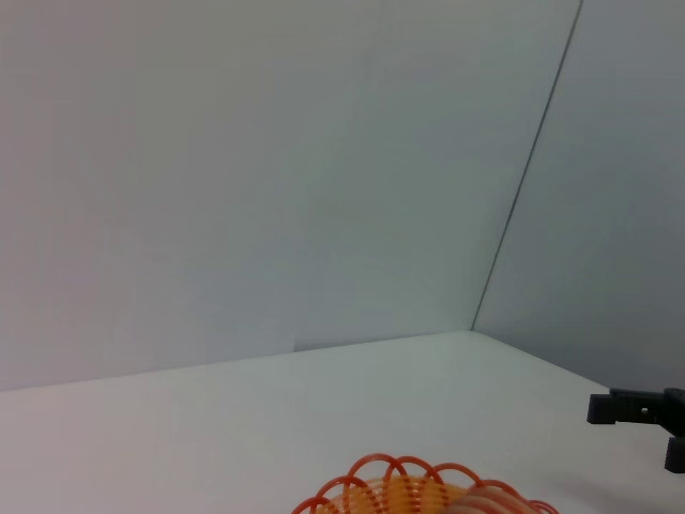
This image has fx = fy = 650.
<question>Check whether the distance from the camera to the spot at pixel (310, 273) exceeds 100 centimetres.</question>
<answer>No.</answer>
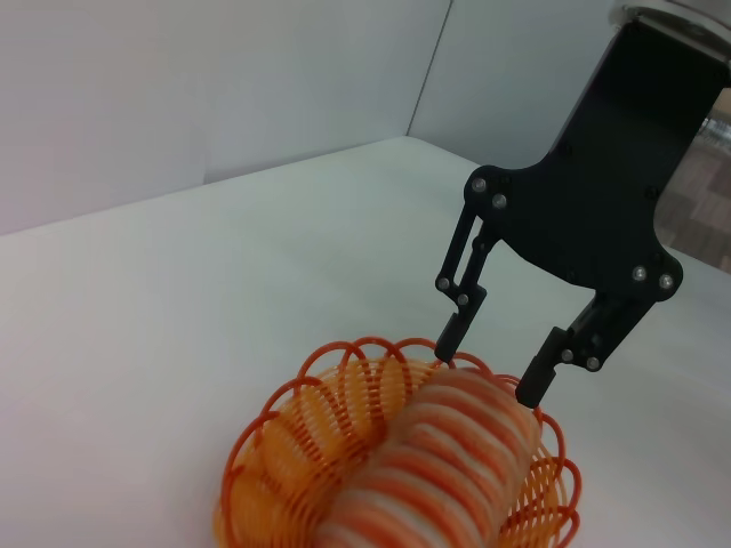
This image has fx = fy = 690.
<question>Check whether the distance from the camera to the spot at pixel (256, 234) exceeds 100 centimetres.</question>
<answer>No.</answer>
